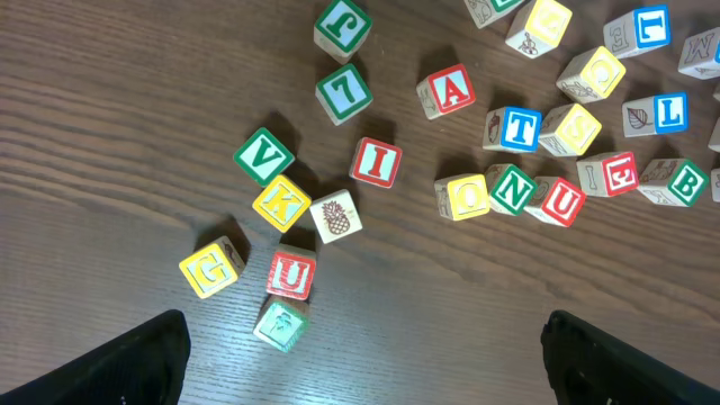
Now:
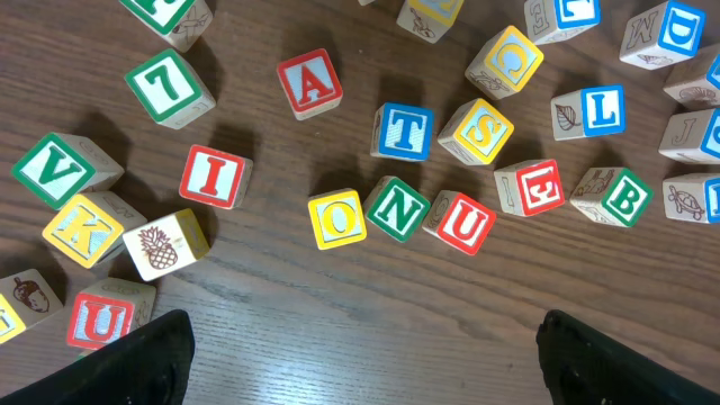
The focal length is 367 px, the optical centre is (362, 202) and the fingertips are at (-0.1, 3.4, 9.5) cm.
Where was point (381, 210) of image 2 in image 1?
[501, 190]
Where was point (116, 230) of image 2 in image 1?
[305, 203]
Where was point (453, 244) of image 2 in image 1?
[553, 218]
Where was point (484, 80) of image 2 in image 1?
[575, 88]
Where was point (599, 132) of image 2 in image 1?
[666, 130]
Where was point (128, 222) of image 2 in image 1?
[310, 197]
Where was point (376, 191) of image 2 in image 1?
[492, 176]
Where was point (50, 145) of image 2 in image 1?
[261, 137]
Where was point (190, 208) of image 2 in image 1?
[346, 189]
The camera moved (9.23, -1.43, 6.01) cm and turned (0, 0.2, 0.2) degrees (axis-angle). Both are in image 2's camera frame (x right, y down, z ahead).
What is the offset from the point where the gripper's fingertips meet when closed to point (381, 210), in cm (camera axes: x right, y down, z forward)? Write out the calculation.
Match in image 1: (501, 190)
Lens distortion: small
With the camera's turn undone = (501, 190) rotated by (0, -0.2, -0.2) degrees = (499, 190)
Shift in x = 499 − 381 = 118 px
Pixels from centre = 499 − 362 = 137 px
Depth = (focal length × move right − pixels from centre × move ahead) ÷ shift = (367 × 9.23 − 137 × 6.01) ÷ 118 = (3387.41 − 823.37) ÷ 118 = 2564.04 ÷ 118 = 21.7 cm
Right of the camera = (x − centre x) × depth ÷ focal length = (381 − 362) × 21.7 ÷ 367 = 1.1 cm
Down from the camera = (y − centre y) × depth ÷ focal length = (210 − 202) × 21.7 ÷ 367 = 0.5 cm
From the fingertips = (right, down, depth) − fingertips = (1.1, 0.5, 21.7) − (-0.1, 3.4, 9.5) = (1.2, -2.9, 12.2) cm
If I closed now, would that point be between the fingertips? no
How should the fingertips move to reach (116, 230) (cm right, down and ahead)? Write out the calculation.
Match in image 1: (305, 203)
Lens distortion: small
With the camera's turn undone = (305, 203) rotated by (0, -0.2, -0.2) degrees = (304, 203)
Shift in x = 304 − 116 = 188 px
Pixels from centre = 304 − 362 = -58 px
Depth = (focal length × move right − pixels from centre × move ahead) ÷ shift = (367 × 9.23 − (-58) × 6.01) ÷ 188 = (3387.41 − (-348.58)) ÷ 188 = 3735.99 ÷ 188 = 19.9 cm
Right of the camera ≈ -13.5 cm
Down from the camera ≈ 1.5 cm
From the fingertips = (right, down, depth) − fingertips = (-13.5, 1.5, 19.9) − (-0.1, 3.4, 9.5) = (-13.4, -1.9, 10.4) cm
If I closed now, would that point be between the fingertips? no
